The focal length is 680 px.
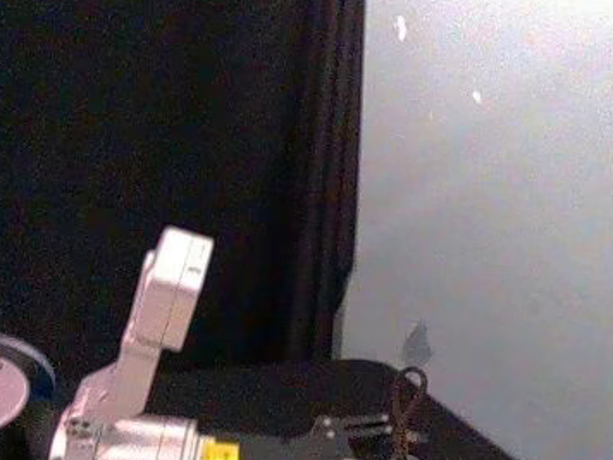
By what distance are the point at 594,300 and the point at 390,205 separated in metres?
0.376

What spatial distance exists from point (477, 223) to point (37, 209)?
533mm

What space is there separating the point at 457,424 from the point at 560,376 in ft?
0.523

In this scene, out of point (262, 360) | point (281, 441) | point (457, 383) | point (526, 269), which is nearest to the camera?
point (281, 441)

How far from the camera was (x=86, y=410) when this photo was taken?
360mm

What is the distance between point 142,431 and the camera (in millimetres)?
384

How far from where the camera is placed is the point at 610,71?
1.976 ft

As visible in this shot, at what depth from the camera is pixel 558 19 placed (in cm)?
66.0

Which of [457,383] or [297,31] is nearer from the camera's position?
[457,383]

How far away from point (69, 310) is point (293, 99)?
1.390 feet

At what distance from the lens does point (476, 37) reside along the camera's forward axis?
77.6 cm

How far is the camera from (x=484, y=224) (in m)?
0.760

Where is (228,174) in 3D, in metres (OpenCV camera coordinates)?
(-0.108, -0.075, 0.971)

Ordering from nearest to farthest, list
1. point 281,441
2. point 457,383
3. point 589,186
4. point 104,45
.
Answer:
1. point 281,441
2. point 589,186
3. point 457,383
4. point 104,45

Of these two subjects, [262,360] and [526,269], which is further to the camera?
[262,360]

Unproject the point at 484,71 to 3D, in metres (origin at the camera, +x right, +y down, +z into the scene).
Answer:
(0.200, -0.176, 0.763)

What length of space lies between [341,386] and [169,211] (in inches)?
13.10

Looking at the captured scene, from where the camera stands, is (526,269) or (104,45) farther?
(104,45)

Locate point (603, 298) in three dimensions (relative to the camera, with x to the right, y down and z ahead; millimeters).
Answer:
(275, 63, 605)

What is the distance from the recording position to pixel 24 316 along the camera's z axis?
878 mm

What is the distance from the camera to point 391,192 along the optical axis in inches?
36.93

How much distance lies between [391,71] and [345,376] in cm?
41.6

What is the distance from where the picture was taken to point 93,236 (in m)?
0.899
